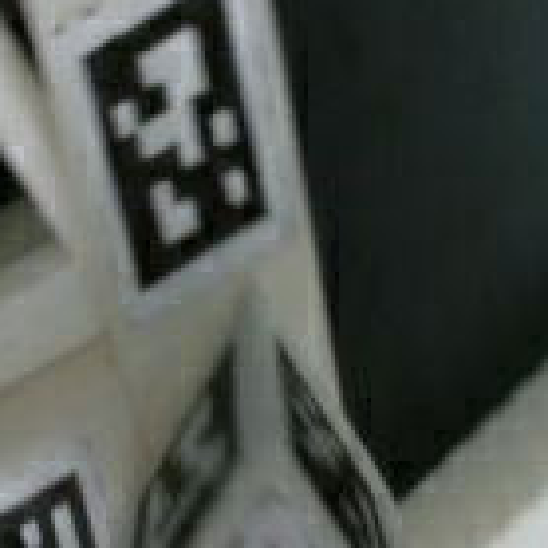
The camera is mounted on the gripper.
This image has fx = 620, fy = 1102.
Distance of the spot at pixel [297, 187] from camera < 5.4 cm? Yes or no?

No

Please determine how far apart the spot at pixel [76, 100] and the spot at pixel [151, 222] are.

1.5 cm

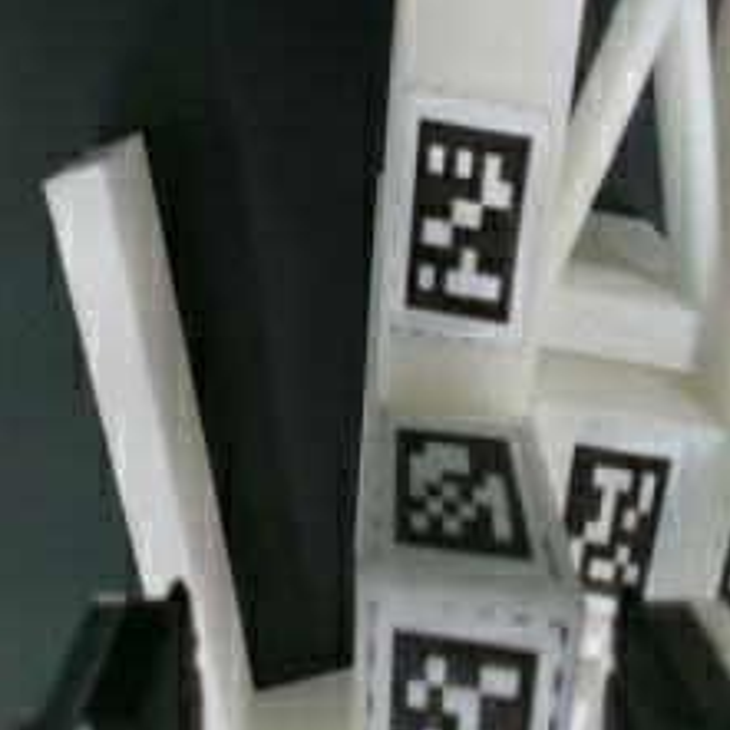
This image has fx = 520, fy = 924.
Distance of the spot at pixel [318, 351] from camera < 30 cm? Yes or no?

Yes

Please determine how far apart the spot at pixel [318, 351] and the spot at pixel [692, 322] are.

13.3 cm

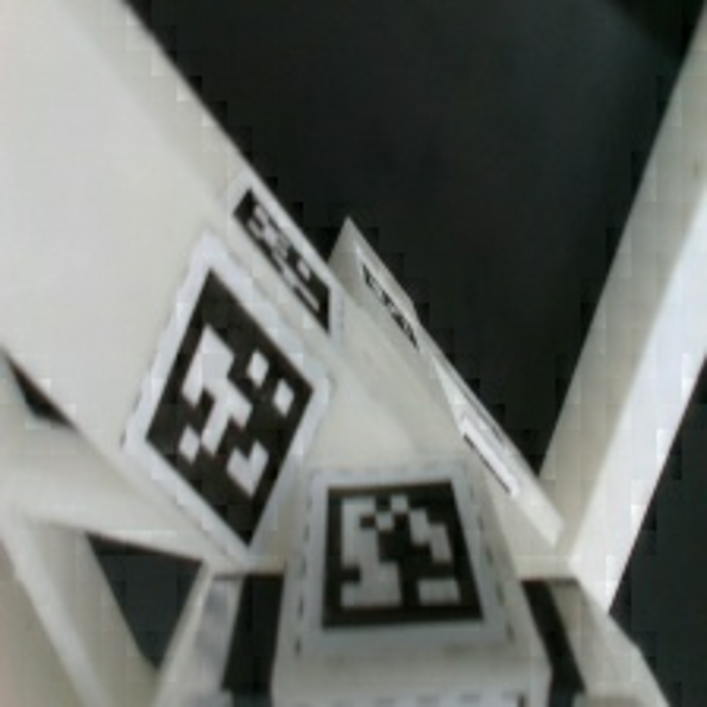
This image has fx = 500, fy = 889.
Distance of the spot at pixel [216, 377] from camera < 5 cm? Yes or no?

No

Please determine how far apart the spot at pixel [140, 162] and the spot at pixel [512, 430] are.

15.4 cm

